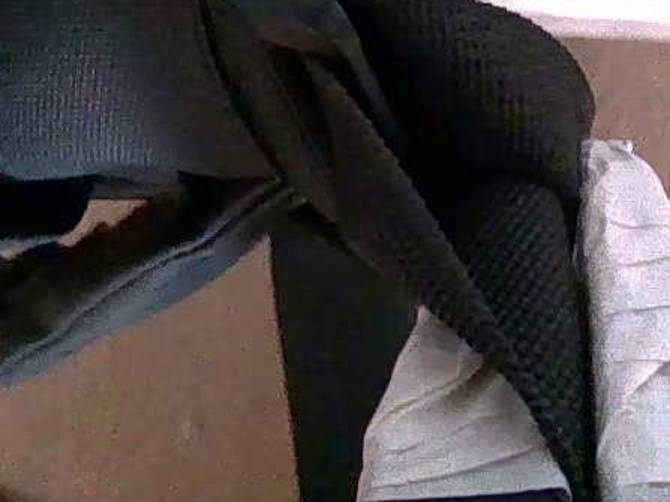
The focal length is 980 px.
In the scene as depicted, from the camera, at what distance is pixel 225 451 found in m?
0.672

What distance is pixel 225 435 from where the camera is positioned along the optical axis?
0.670 m

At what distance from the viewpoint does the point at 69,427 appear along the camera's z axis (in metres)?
0.629

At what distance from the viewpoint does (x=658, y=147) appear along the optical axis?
76.0 centimetres

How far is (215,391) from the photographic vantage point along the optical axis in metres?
0.661

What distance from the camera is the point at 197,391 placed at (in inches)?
25.85
